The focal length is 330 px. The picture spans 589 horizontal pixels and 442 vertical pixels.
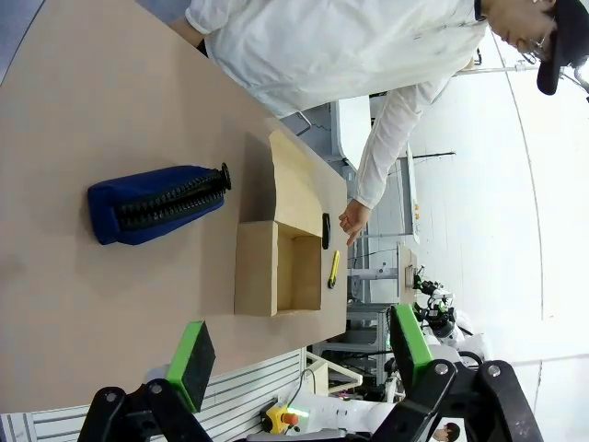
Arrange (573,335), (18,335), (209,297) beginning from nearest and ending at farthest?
(18,335), (209,297), (573,335)

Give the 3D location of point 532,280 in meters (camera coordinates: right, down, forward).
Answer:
(3.024, 0.691, 3.468)

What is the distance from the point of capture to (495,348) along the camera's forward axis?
3530 millimetres

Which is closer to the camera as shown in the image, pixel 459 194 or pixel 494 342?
pixel 494 342

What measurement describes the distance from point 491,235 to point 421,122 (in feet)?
6.137

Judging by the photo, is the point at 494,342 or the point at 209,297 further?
the point at 494,342

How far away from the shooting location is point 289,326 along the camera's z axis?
2.709 feet

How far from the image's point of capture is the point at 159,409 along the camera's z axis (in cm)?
9.0

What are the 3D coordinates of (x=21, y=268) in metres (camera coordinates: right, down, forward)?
(-0.299, 0.046, 0.275)

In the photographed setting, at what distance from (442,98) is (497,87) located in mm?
897

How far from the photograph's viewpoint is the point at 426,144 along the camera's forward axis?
4.375 m

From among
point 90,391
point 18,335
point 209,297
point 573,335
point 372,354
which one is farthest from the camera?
point 573,335

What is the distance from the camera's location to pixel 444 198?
13.665 feet

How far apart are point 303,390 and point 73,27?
119.5 cm

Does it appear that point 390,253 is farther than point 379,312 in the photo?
Yes

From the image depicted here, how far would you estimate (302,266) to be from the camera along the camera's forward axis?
856mm

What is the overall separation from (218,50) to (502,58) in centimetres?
504.4

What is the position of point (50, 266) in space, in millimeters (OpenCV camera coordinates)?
(-282, 46, 309)

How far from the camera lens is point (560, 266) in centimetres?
330.5

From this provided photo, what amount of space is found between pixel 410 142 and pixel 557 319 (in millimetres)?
3206

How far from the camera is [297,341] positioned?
86.0 cm

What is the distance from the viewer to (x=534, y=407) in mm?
3108

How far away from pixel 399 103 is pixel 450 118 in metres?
4.104
